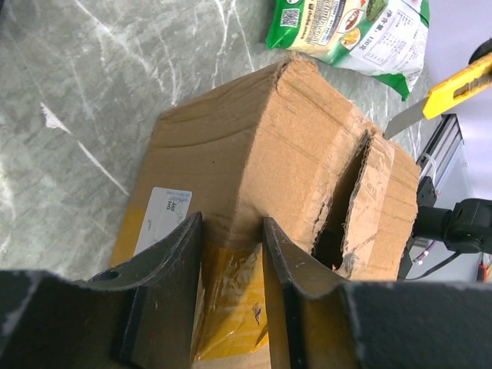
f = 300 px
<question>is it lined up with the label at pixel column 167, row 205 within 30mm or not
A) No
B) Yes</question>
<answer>A</answer>
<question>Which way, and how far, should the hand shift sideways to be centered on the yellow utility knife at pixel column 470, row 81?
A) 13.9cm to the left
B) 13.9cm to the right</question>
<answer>B</answer>
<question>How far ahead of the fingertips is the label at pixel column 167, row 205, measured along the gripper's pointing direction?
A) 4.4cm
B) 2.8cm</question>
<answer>B</answer>
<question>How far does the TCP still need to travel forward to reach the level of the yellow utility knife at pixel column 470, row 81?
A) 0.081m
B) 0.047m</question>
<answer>A</answer>
